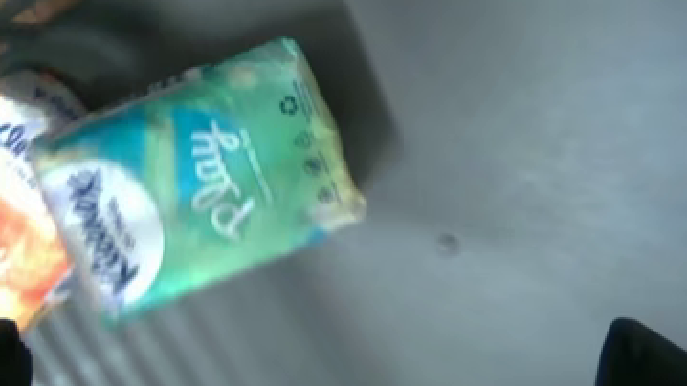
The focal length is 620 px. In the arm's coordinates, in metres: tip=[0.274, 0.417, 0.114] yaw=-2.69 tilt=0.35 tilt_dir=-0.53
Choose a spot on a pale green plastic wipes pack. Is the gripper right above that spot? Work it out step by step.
Pale green plastic wipes pack: at (198, 182)
Where the gripper would land: (331, 227)
Gap right in the image: about -0.033 m
Gap up in the image: about 0.013 m
Image right, in the arm's axes = (cos(yaw), sin(yaw)) = (cos(-2.69), sin(-2.69)) = (-0.900, -0.436)
Image up, in the arm's axes = (-sin(yaw), cos(yaw)) = (0.436, -0.900)
Move = gap right * image right + gap up * image up = -0.033 * (-0.900, -0.436) + 0.013 * (0.436, -0.900) = (0.035, 0.003) m
New position = tip + move = (0.274, 0.417) + (0.035, 0.003) = (0.309, 0.420) m
Length of the move = sqrt(0.035^2 + 0.003^2) = 0.035 m
Lined up (within 0.02 m)? 0.035 >= 0.02, so no
